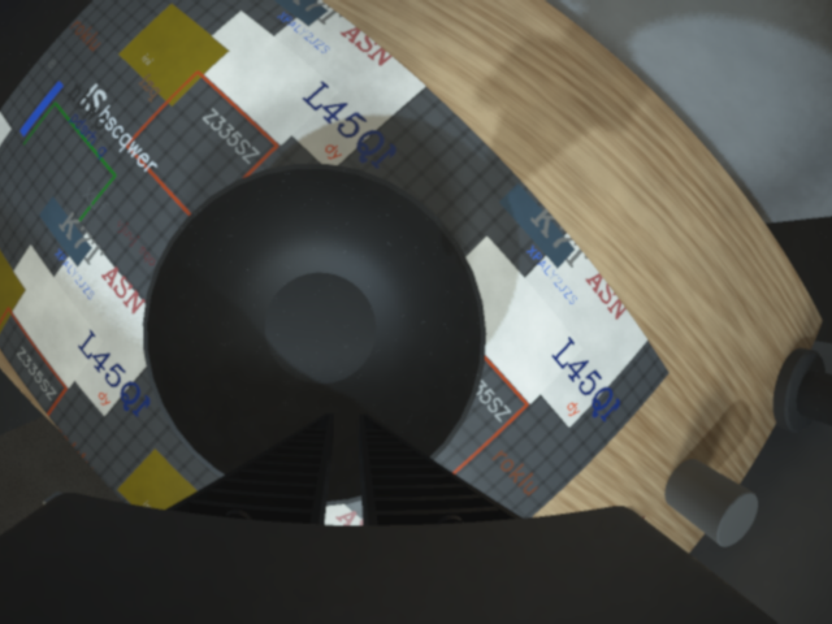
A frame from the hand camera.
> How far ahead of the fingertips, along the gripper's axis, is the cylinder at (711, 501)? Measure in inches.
Around 3.6 inches
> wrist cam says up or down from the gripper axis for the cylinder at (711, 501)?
Down
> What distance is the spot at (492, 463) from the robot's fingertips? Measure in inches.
Around 8.2 inches
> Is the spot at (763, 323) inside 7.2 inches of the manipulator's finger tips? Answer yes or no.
No
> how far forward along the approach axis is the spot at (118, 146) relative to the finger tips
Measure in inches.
Around 6.2 inches
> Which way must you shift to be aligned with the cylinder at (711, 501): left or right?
Right
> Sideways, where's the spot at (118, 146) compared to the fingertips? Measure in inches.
7.2 inches to the left
